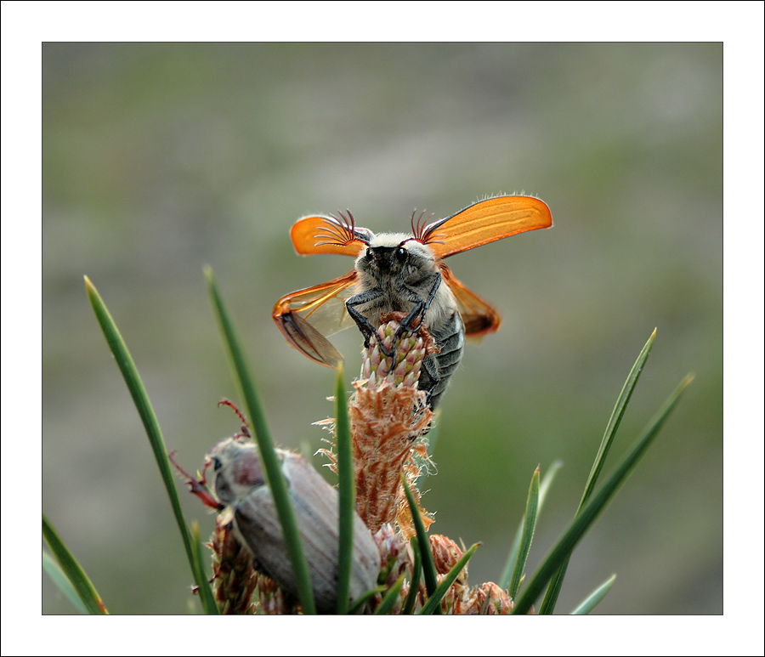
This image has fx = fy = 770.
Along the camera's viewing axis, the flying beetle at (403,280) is 3.8 inches out.
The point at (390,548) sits 2.8 inches from the camera.
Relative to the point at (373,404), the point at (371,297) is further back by 0.9 inches.
